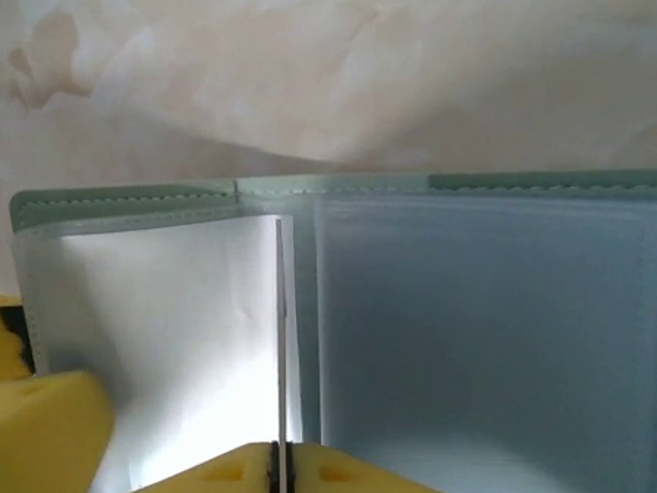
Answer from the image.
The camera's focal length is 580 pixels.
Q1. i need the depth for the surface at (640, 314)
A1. approximately 9.1 centimetres

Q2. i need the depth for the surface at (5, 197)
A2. approximately 20.1 centimetres

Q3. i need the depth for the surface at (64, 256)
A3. approximately 12.3 centimetres

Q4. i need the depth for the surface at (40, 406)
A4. approximately 10.3 centimetres

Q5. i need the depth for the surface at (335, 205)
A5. approximately 11.9 centimetres

